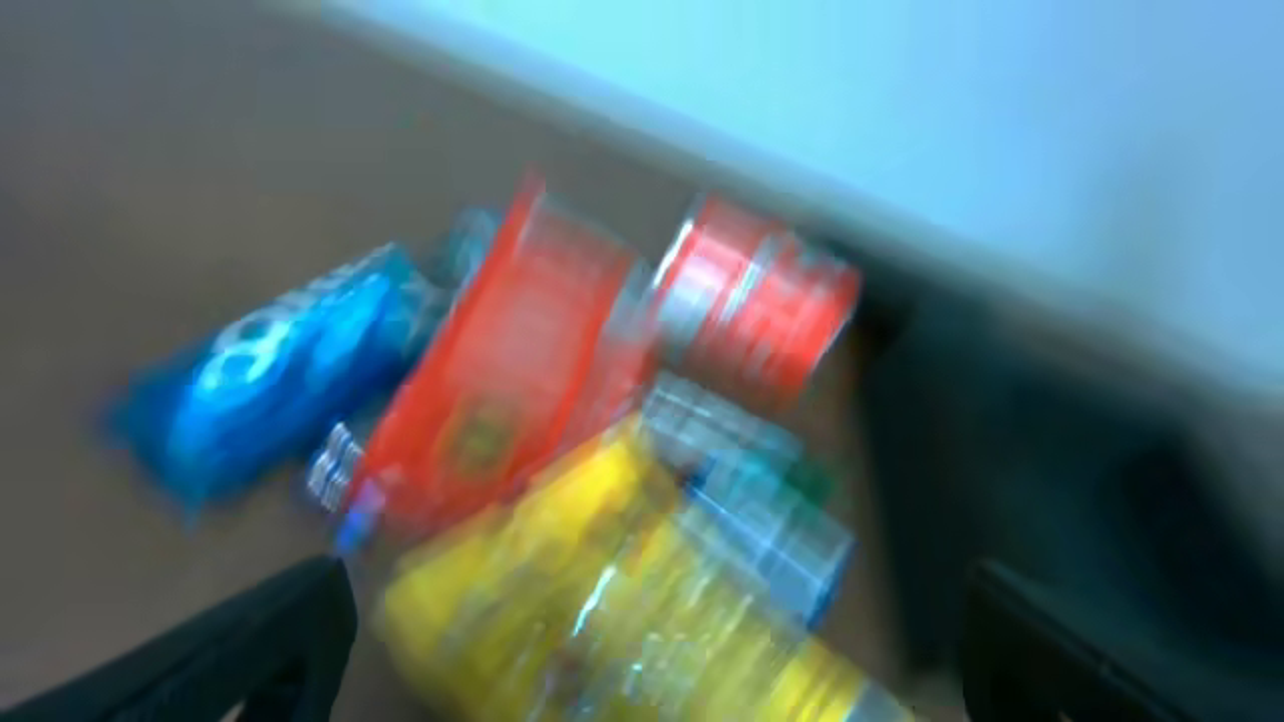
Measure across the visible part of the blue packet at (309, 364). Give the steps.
Real size ~ 13.6 cm
Edges: (142, 460), (439, 291)
Apparent size = sqrt((439 - 142)**2 + (460 - 291)**2) = 342 px
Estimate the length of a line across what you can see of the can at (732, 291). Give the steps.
Real size ~ 9.9 cm
Edges: (667, 256), (830, 344)
Apparent size = sqrt((830 - 667)**2 + (344 - 256)**2) = 185 px
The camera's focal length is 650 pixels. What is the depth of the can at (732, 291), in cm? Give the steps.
Depth = focal length * real size / apparent size = 650 * 9.9 / 185 = 34.8 cm
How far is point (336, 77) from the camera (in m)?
0.473
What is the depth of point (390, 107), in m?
0.473
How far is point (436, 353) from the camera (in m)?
0.266
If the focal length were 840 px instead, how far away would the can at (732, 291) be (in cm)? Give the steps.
Depth = focal length * real size / apparent size = 840 * 9.9 / 185 = 45.0 cm
